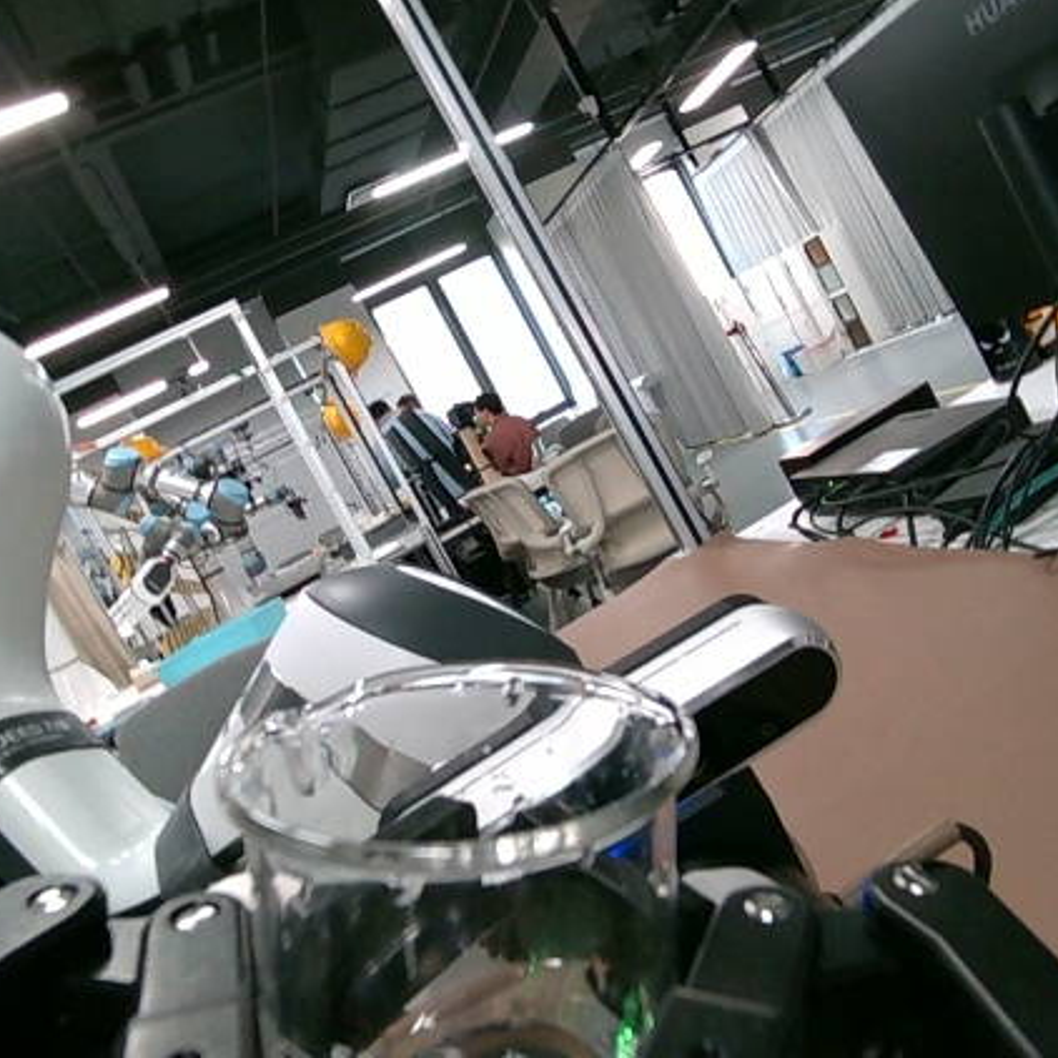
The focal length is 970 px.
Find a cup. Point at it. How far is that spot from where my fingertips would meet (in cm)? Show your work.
Where the fingertips would meet: at (503, 813), depth ≈ 16.4 cm
Cup: at (515, 913), depth ≈ 9.4 cm
Ahead = object depth − fingertip depth = 9.4 − 16.4 = -7.0 cm
Right of the fingertips ≈ 0.6 cm
Down from the fingertips ≈ -1.6 cm
Straight-line distance = √(ahead² + right² + down²) = √((-7.0)² + 0.6² + (-1.6)²) = 7.2 cm
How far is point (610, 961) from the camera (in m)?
0.10
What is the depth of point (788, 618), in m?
0.23
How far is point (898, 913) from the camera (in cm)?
9.9
